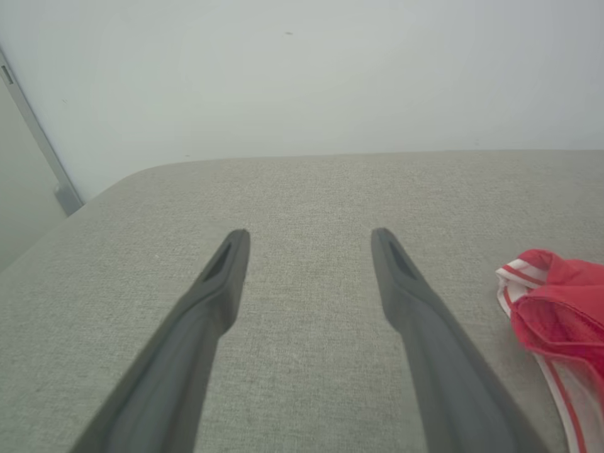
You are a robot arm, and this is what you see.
[request] Estimate the camera's range to the surface at (x=364, y=214). Report lengths in inches.
[reply] 12.3 inches.
[request] Is the surface at (x=477, y=134) nearer to the camera than the surface at (x=234, y=180), or the other way round?
[reply] The surface at (x=234, y=180).
[request] Less than 60 inches from the camera: is that where the surface at (x=65, y=87) is? Return a boolean.
[reply] True
[request] Find which of the surface at (x=443, y=112) and the surface at (x=117, y=204) lies farther from the camera.
[reply] The surface at (x=443, y=112).
[request] How far does the camera sit from the surface at (x=575, y=229) (inches)?
[reply] 10.0 inches.
[request] Between the surface at (x=234, y=180) and the surface at (x=364, y=214), how far is it (inches)?
[reply] 7.9 inches.
